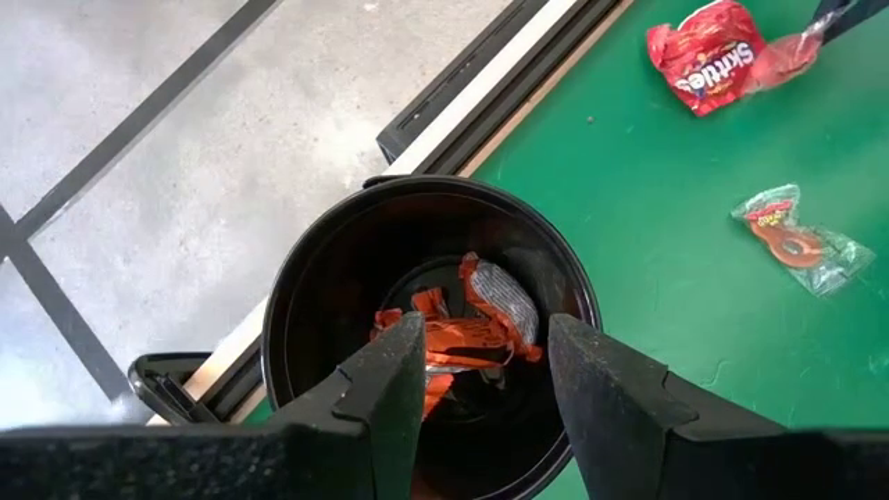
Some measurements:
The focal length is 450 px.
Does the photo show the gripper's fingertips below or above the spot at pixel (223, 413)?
Above.

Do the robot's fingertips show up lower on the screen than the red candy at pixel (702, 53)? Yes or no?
Yes.

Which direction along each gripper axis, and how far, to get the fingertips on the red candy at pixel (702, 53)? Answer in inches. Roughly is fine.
Right by 6 inches, up by 3 inches and forward by 9 inches.

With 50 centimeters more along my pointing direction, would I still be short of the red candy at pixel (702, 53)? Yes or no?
No.

